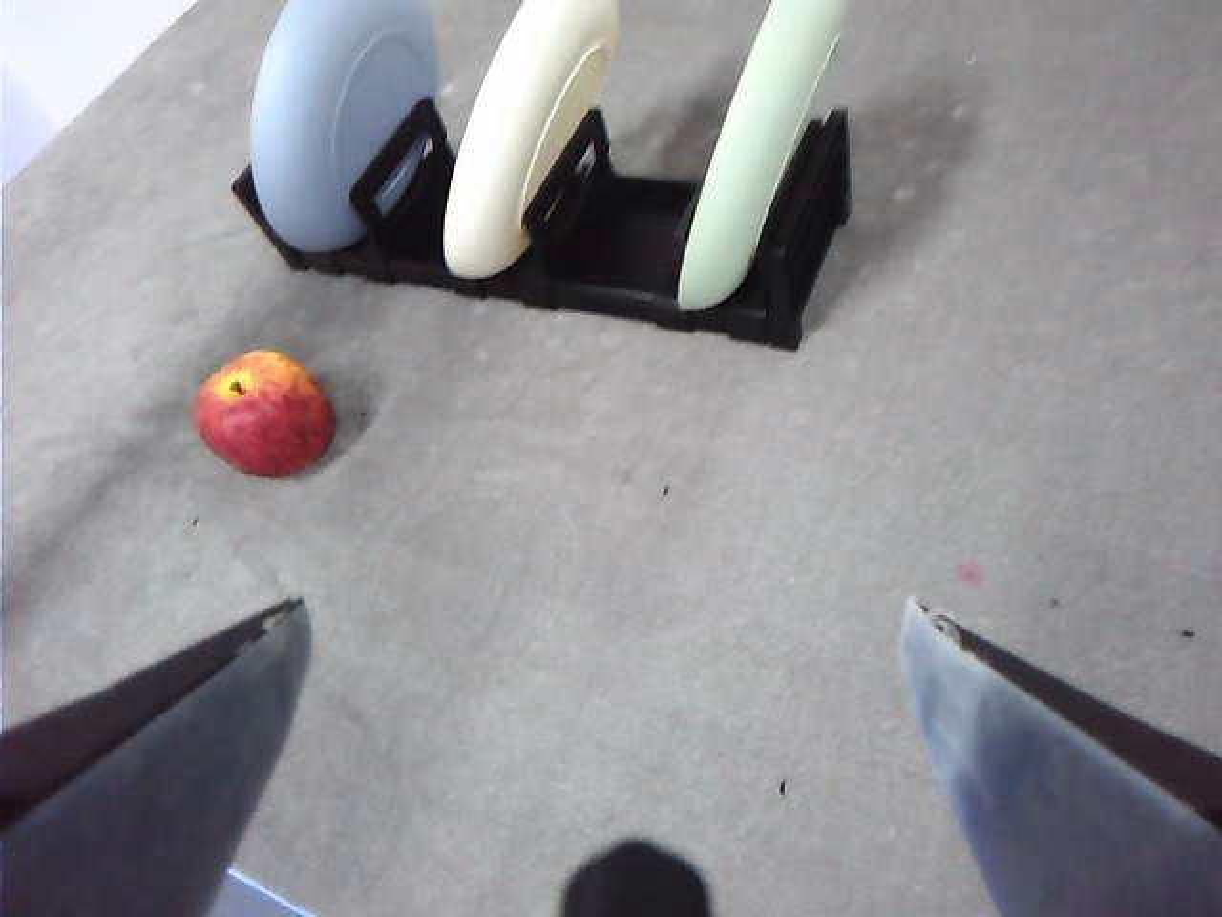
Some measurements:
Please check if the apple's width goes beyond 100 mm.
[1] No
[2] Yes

[1]

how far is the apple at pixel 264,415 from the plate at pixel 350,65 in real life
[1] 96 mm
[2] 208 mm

[2]

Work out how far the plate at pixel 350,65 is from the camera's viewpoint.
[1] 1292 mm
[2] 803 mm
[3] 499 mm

[3]

